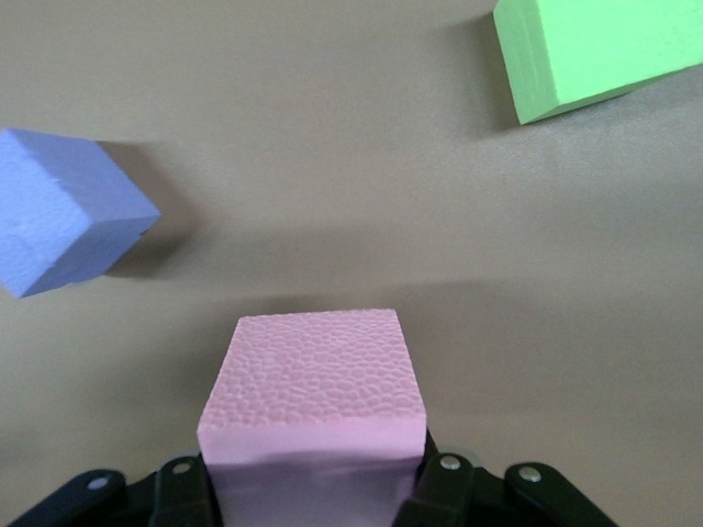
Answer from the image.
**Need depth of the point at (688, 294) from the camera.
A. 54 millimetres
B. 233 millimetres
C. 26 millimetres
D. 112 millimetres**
B

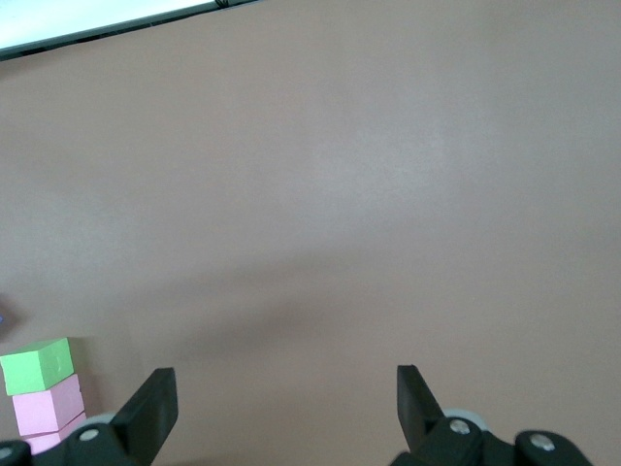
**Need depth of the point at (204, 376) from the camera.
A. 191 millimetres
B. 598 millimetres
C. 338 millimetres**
B

